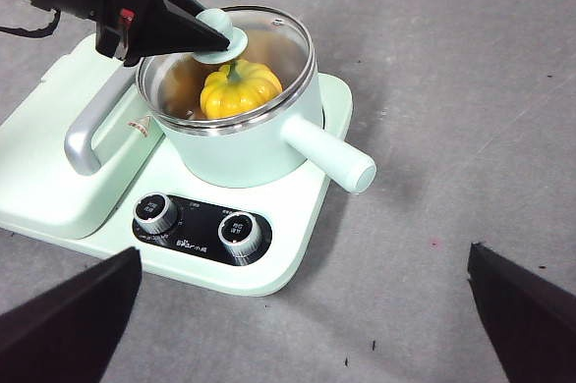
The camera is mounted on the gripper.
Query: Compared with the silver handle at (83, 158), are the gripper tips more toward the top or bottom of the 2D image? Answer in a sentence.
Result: The gripper tips are nearer the bottom of the 2D image than the silver handle at (83, 158).
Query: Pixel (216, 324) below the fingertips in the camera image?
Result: Yes.
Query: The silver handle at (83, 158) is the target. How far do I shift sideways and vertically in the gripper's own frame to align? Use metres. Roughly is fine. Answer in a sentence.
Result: Move the gripper 0.20 m left and 0.07 m down.
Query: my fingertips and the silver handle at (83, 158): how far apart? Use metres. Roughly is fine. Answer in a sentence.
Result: It measures 0.34 m.
